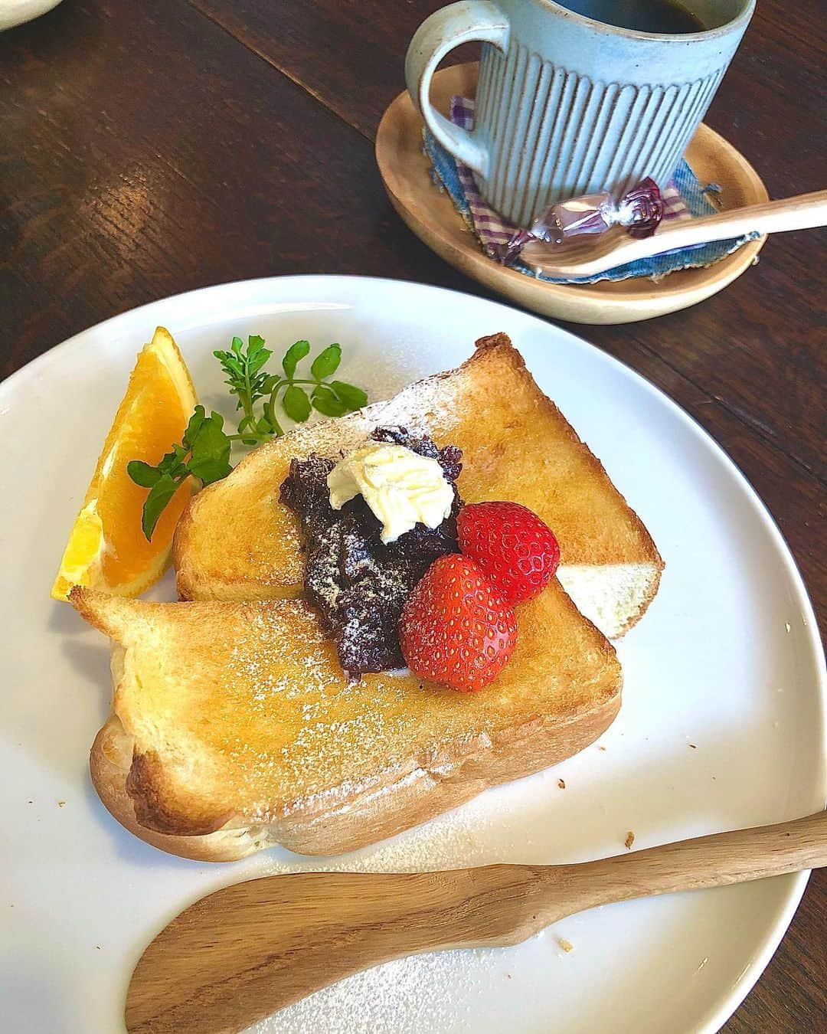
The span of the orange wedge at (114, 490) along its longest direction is 2.9 inches.
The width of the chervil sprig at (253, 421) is 1.2 inches.
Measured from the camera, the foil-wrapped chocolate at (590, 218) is 15.1 inches away.
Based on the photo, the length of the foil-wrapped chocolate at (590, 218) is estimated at 2.2 inches.
